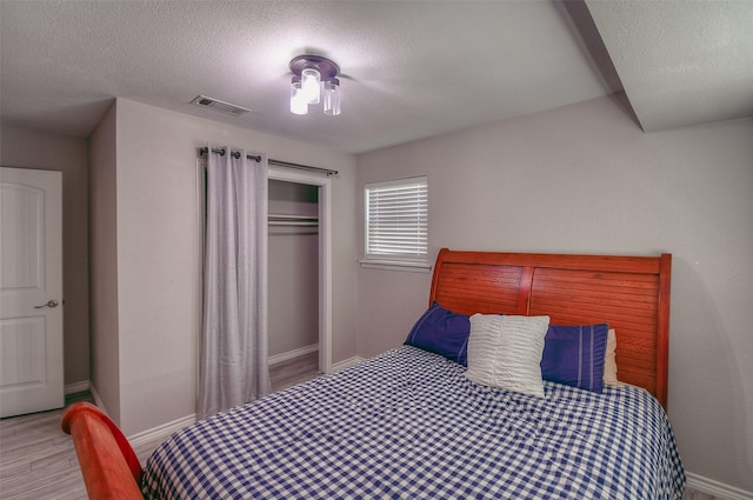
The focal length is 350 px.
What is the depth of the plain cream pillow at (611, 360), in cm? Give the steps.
Opposite edges: (609, 328), (613, 385)
Actual size ≈ 34.6 cm
Size in pixels = √((613 - 609)² + (385 - 328)²) = 57 px
Distance = focal length · actual size / size in pixels = 350 · 34.6 / 57 = 212.5 cm
